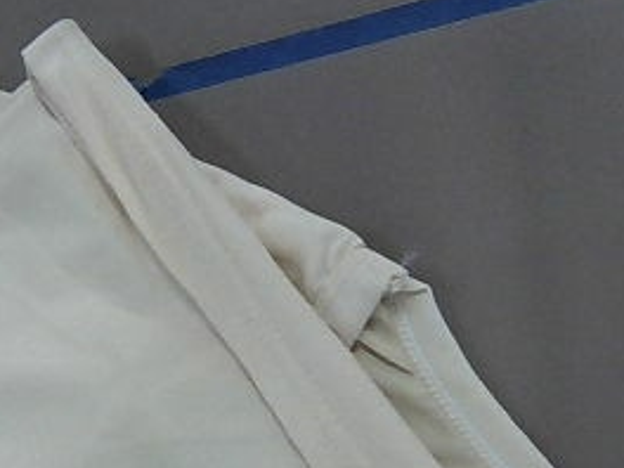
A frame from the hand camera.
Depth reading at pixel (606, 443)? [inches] 13.9 in
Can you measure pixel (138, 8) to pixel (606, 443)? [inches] 8.4 in
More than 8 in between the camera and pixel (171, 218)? yes
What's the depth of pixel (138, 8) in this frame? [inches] 14.8 in
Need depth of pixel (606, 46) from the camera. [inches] 13.8 in
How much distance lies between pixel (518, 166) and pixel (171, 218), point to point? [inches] 4.5 in
